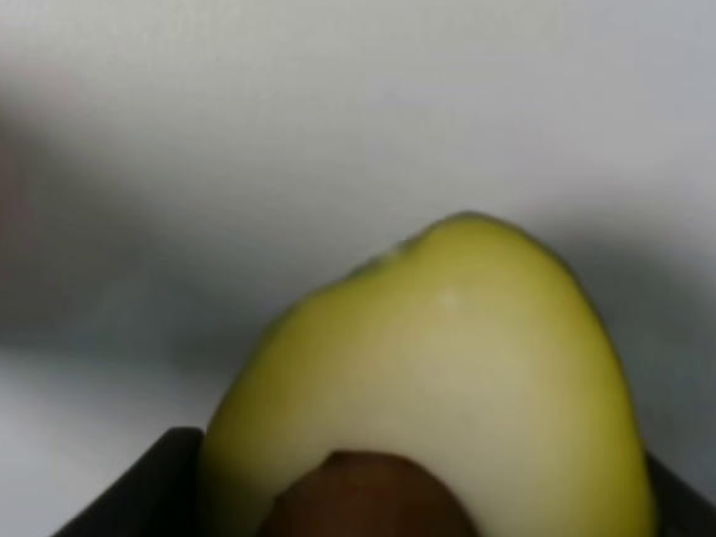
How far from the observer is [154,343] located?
0.140 metres

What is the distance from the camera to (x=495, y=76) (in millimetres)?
111

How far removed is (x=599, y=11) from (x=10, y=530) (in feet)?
0.515

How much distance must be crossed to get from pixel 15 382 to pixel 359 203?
0.078 m

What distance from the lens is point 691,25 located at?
0.343ft

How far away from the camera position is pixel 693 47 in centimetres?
10.6

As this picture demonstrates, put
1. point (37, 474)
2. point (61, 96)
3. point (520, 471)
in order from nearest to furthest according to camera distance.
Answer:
point (520, 471)
point (61, 96)
point (37, 474)

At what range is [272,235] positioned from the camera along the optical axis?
4.97 inches

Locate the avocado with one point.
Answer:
(453,359)

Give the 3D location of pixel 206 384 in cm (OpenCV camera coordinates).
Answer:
(-2.8, 2.2, 14.3)

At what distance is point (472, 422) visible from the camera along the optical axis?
0.094 metres

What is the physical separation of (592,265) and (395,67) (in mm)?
46

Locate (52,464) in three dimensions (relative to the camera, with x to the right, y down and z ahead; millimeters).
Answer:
(-62, 40, 158)

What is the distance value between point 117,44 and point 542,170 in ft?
0.219

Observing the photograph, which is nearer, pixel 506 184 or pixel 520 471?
pixel 520 471

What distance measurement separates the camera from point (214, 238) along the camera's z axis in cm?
12.8

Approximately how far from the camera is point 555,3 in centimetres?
10.5
